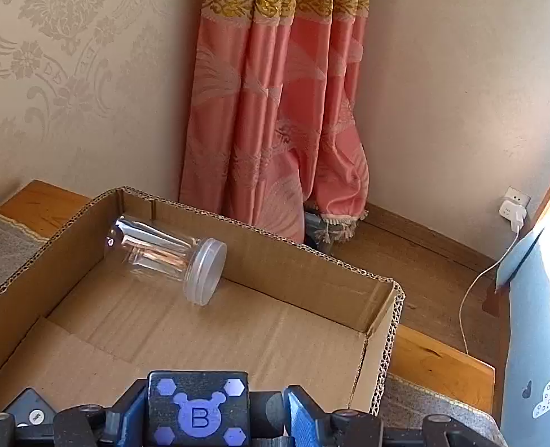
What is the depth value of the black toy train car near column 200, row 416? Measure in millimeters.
113 mm

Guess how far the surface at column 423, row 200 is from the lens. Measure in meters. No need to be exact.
1.34 m

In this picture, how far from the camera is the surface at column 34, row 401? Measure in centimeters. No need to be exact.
23 cm

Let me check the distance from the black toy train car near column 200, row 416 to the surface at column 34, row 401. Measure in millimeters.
188 mm

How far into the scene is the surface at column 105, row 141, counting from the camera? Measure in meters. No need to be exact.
0.61 m

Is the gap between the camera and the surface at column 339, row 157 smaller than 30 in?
no

